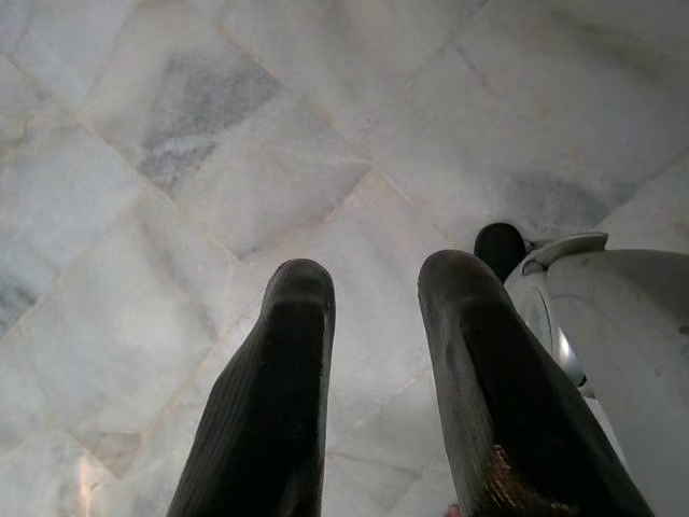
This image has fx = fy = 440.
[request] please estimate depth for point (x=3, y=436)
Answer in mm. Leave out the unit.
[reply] 796
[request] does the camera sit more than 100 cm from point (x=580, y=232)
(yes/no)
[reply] No.
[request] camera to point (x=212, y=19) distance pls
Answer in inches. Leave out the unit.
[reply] 26
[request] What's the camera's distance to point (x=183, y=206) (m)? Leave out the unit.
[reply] 0.69
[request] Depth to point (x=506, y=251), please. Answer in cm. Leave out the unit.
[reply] 59
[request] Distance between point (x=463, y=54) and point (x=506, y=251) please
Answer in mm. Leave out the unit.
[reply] 278
